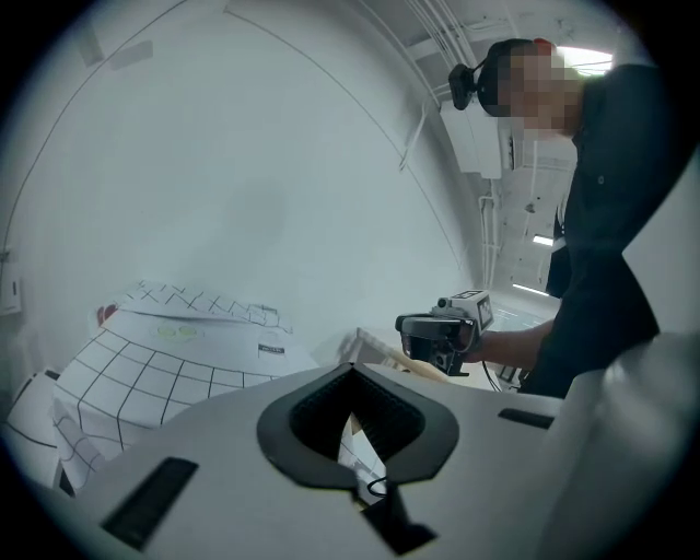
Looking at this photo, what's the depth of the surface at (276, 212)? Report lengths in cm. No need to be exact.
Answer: around 71 cm
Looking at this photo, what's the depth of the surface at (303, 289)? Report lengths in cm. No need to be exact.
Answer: around 90 cm
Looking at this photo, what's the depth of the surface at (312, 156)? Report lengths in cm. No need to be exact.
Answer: around 75 cm
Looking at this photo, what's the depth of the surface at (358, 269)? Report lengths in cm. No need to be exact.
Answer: around 114 cm
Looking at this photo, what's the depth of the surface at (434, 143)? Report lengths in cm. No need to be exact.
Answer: around 151 cm
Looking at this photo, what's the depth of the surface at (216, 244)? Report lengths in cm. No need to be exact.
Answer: around 57 cm
